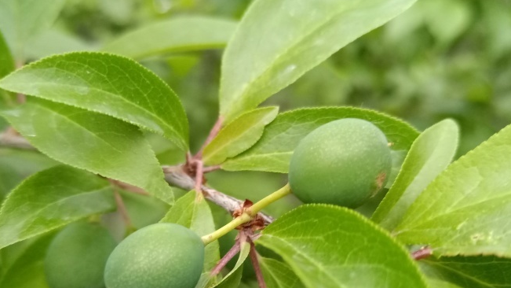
how far away is the fruit stem at (248,214) from the surface at (298,45)
Use metres. Answer: 0.054m
Tell me the distance from the camera to the small green fruit at (155,267). Use metres. Answer: 0.146m
Need depth of the unripe plum at (340,163) from the camera. Use metres. Answer: 0.151m
Relative to the camera, is the fruit stem at (248,214) nearer than the surface at (399,283)? Reply YES or NO. Answer: NO
